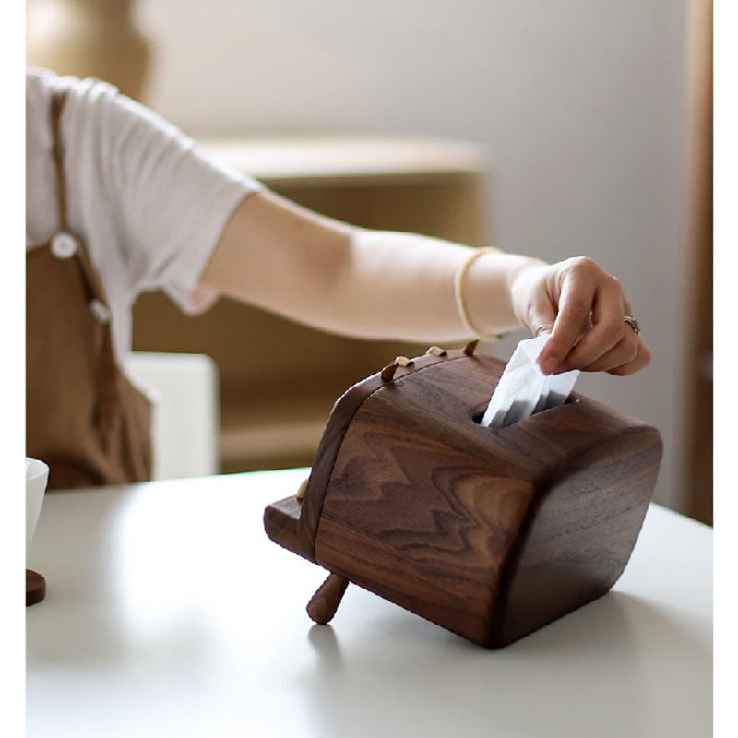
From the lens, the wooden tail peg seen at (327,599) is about 1.10 m away.
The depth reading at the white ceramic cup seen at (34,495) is 1.10 m.
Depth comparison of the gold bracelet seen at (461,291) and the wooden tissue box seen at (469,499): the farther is the gold bracelet.
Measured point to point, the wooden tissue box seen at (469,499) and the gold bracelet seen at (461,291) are 0.41 m apart.
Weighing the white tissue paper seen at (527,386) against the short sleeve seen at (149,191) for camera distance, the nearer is the white tissue paper.
